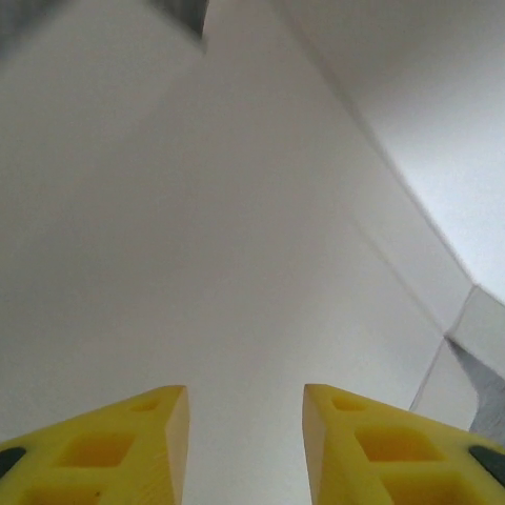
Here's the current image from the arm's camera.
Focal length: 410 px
find the forward offset of the white cardboard at (172, 231) from the fingertips along the tool axis
Measure in centimeters. Digits only.
=> 6.4
Aligning with the white cardboard at (172, 231). Lateral correction? Vertical correction? Measure in centimeters.
=> left 2.5; up 1.6
